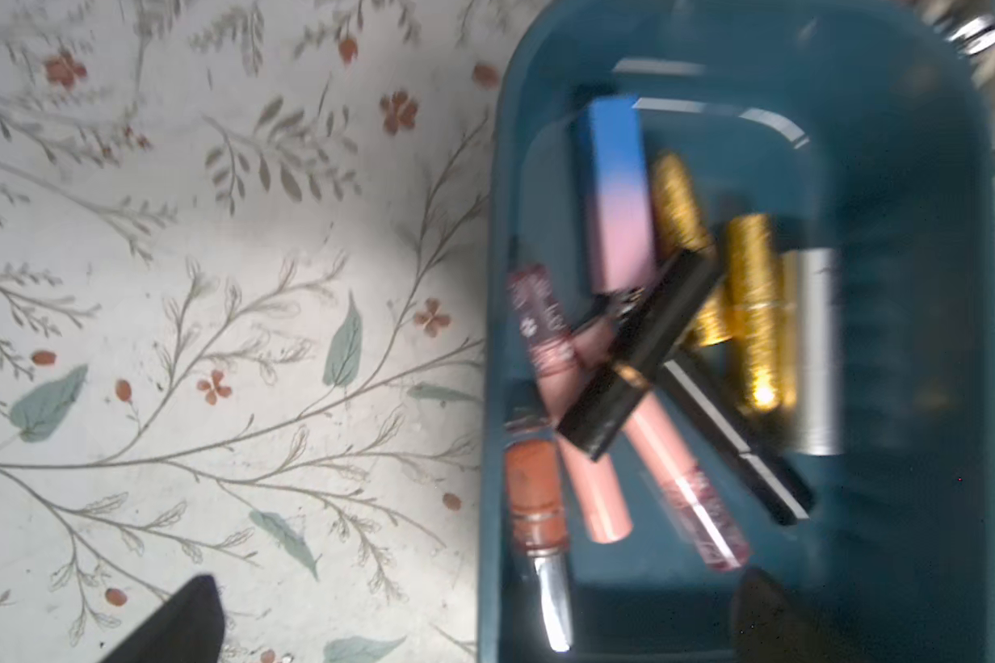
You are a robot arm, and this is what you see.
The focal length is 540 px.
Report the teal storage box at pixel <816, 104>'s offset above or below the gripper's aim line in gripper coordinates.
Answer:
Move the gripper 5.3 cm up.
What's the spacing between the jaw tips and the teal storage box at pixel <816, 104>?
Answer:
Close to 21.7 cm.
